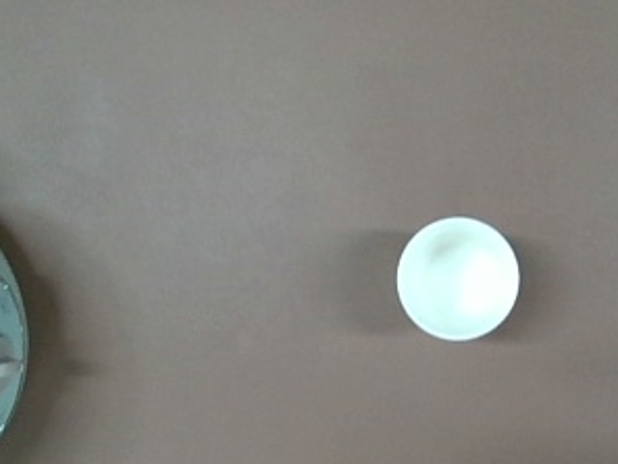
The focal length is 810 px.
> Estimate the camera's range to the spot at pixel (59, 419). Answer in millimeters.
I'd say 622 millimeters.
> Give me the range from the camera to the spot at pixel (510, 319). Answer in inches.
22.8 inches.
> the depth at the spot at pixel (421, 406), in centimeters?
58.6 centimeters or so.
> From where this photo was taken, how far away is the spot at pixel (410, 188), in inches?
23.4 inches from the camera.
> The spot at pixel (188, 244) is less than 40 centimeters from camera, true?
No
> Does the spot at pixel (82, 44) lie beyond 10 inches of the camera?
Yes
